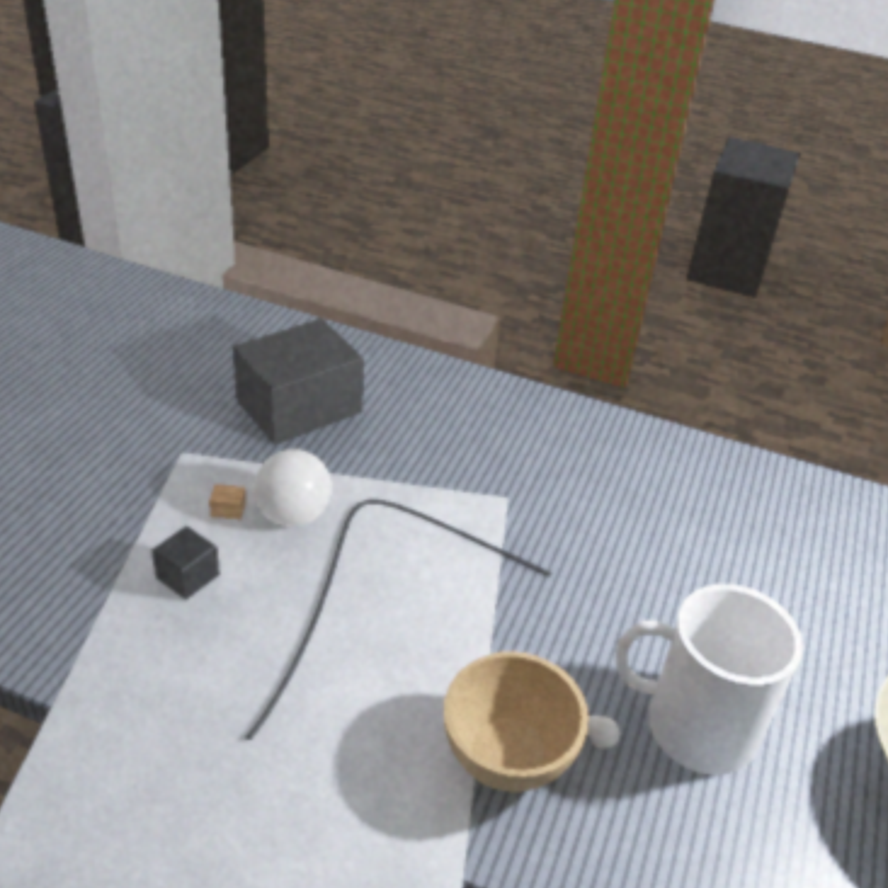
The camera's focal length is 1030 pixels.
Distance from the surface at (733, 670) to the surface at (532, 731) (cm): 16.7cm
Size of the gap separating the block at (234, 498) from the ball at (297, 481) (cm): 1.3cm
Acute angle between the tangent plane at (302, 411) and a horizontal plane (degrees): 90 deg
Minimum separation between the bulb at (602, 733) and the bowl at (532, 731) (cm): 1.5cm
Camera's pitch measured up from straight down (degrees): 49 deg
